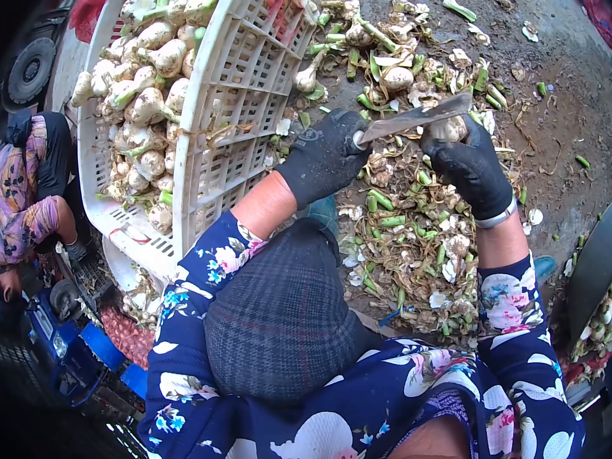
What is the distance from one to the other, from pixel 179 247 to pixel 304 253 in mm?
166

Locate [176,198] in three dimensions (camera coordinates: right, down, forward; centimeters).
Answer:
(-15.0, -3.5, 24.0)

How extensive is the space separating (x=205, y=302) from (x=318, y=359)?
0.13m

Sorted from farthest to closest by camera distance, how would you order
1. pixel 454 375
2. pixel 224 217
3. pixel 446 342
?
pixel 446 342, pixel 224 217, pixel 454 375

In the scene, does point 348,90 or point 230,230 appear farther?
point 348,90

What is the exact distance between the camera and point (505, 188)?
17.5 centimetres

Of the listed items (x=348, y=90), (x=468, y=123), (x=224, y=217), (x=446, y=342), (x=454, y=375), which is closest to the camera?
(x=454, y=375)

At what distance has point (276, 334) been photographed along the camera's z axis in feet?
0.53

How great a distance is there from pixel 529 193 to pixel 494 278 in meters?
0.35

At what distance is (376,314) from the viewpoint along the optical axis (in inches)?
24.76

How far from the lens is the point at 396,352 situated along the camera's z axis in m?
0.20

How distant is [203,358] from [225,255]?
0.11 metres

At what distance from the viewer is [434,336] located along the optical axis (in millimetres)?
583

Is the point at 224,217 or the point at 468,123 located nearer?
the point at 468,123

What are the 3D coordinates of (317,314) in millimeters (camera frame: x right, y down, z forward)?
(9, 74, 195)

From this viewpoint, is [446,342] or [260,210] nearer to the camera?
[260,210]

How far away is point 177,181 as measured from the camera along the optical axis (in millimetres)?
230

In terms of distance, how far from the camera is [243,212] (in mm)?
249

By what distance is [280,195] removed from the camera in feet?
0.80

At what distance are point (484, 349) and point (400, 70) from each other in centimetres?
44.3

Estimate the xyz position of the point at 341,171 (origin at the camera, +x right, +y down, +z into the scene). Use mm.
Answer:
(37, -62, 243)

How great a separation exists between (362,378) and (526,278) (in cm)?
21.6

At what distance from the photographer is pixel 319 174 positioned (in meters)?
0.24
